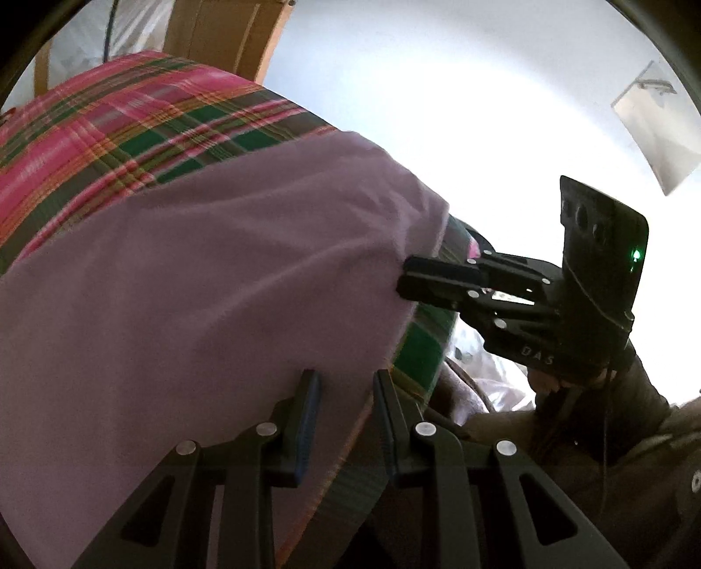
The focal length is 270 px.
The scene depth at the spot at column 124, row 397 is 0.083 meters.
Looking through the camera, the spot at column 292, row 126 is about 0.222 meters away.
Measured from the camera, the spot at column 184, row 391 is 0.098 meters away.
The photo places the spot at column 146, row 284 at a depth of 0.107 meters.
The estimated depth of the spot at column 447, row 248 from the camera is 0.228 meters.
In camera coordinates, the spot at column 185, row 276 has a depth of 0.118 meters.
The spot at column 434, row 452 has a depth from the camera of 0.067 meters.
